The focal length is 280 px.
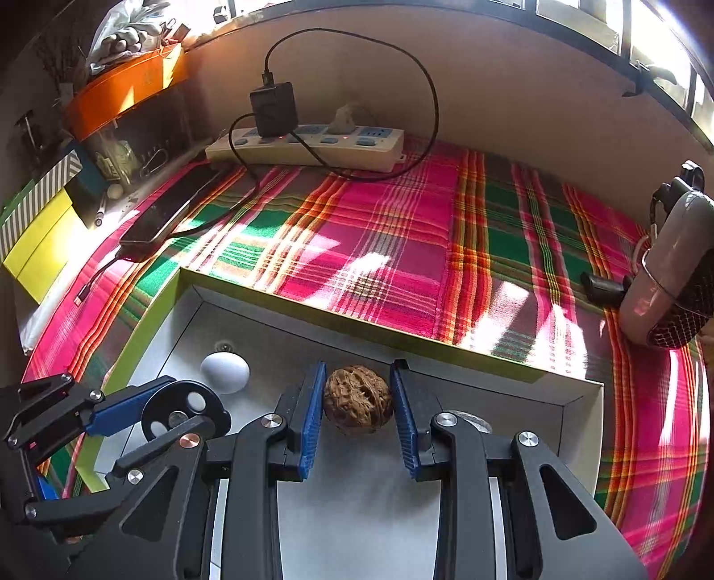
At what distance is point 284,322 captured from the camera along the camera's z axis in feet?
0.47

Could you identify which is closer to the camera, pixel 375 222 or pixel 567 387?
pixel 567 387

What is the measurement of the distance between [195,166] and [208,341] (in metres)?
0.28

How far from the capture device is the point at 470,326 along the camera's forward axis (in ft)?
0.50

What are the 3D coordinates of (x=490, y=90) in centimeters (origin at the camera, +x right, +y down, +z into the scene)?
(16.4, -25.2, 23.0)

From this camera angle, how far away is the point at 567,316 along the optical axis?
15.2cm

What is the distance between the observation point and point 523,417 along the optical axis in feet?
0.38

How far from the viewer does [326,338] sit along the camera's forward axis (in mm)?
139

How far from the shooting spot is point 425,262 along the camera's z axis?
0.18 m

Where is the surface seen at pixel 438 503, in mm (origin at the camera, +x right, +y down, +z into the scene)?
(39, 94, 97)

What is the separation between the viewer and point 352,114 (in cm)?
26.9

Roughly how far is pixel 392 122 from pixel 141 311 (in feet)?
1.19

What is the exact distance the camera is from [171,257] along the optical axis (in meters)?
0.20

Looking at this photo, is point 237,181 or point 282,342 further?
point 237,181

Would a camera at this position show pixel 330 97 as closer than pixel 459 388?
No

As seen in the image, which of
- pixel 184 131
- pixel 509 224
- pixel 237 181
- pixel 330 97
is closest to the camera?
pixel 509 224

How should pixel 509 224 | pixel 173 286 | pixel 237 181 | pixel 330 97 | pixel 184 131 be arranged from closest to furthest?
pixel 173 286 < pixel 509 224 < pixel 237 181 < pixel 330 97 < pixel 184 131

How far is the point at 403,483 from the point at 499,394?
0.07 meters

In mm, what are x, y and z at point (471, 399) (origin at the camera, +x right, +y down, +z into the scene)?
(59, 50, 123)

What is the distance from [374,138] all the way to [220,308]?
22.8 centimetres

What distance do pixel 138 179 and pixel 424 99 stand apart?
451 mm

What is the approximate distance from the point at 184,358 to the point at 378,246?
0.15 metres

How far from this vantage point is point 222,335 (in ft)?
0.50
